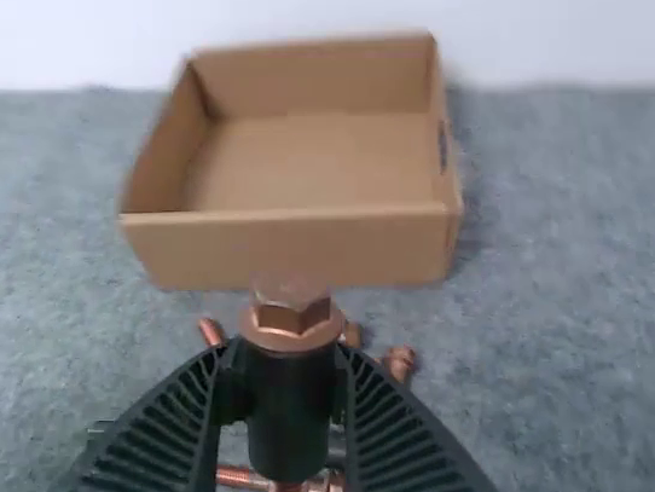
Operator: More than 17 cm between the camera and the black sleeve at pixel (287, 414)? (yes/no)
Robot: No.
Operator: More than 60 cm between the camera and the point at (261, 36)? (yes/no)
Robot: No.
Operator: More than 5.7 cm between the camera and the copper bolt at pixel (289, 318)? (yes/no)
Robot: Yes.
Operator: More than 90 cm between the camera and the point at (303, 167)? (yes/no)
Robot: No.
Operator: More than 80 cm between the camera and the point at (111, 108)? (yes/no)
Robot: No.
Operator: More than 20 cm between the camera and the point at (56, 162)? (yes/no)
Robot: Yes.
